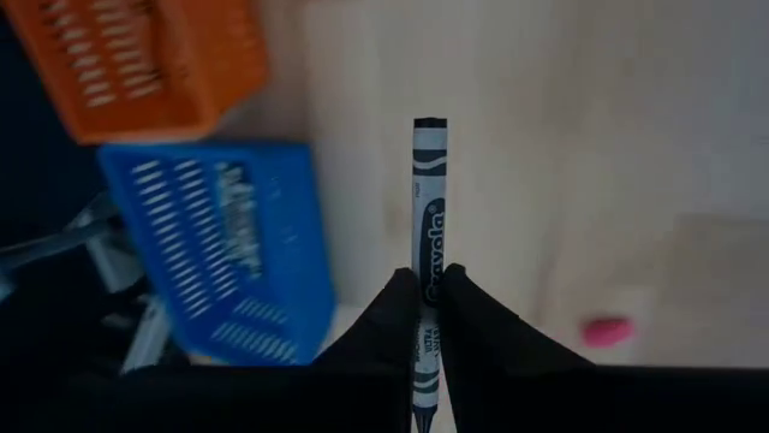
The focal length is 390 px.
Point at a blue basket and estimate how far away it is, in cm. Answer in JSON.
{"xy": [216, 241], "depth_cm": 28.7}
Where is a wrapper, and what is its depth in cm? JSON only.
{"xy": [429, 286], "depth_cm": 9.9}
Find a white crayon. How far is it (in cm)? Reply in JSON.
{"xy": [429, 206], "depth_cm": 9.6}
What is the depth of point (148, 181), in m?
0.237
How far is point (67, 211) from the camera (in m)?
0.956
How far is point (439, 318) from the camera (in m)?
0.098
